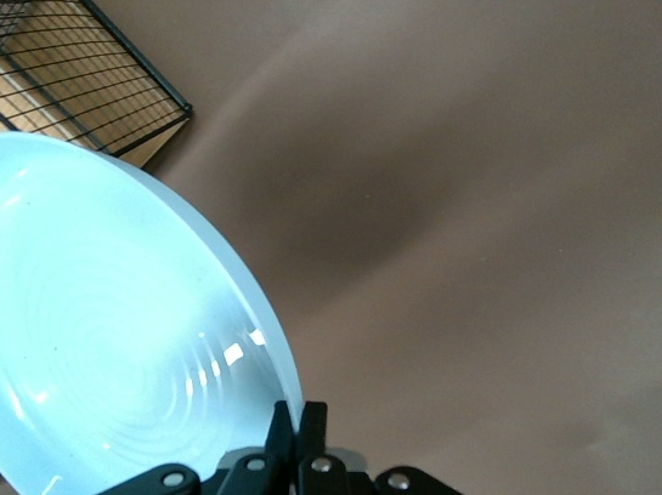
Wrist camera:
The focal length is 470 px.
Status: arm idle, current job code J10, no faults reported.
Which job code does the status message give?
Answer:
J10
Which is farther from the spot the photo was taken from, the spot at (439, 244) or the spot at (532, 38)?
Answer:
Of the spot at (439, 244) and the spot at (532, 38), the camera is farther from the spot at (439, 244).
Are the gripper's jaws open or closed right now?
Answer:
The gripper looks closed, with its fingers together at the rim of the round dish.
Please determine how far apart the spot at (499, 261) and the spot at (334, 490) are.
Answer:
In the real scene, the spot at (499, 261) and the spot at (334, 490) are separated by 41.7 centimetres, point to point.
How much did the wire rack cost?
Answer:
I can't tell from the photo.
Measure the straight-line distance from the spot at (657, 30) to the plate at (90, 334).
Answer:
Straight-line distance, the spot at (657, 30) to the plate at (90, 334): 45.1 centimetres.
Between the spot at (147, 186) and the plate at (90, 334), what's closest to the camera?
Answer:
Depth-wise, of the spot at (147, 186) and the plate at (90, 334), the nearer is the spot at (147, 186).
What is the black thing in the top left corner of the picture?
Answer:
It looks like a rack or basket made of black wire.
